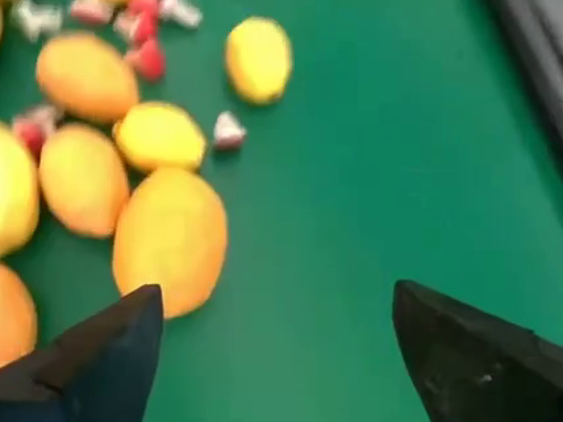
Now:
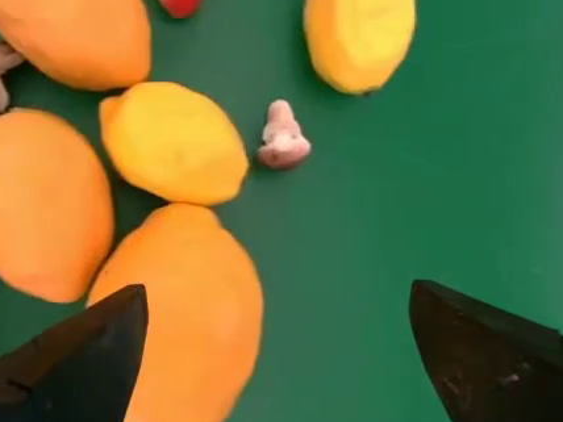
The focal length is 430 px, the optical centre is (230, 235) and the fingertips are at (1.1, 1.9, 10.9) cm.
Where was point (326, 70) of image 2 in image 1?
[245, 93]
